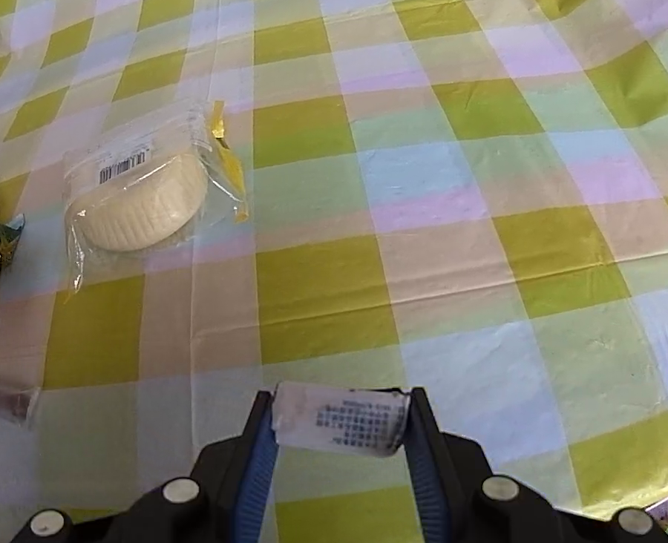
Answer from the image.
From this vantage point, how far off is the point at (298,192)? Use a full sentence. In camera coordinates, the point at (298,192) has a depth of 9.1 inches.
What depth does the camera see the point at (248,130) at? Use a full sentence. The distance between the camera and the point at (248,130) comes out to 10.3 inches.
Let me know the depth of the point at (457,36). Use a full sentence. The point at (457,36) lies at roughly 11.5 inches from the camera.
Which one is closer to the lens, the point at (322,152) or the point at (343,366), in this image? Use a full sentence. Depth-wise, of the point at (322,152) and the point at (343,366), the nearer is the point at (343,366).
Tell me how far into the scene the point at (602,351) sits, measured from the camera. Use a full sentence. Along the camera's viewing axis, the point at (602,351) is 6.7 inches out.
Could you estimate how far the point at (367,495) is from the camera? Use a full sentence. Relative to the camera, the point at (367,495) sits at a depth of 5.9 inches.
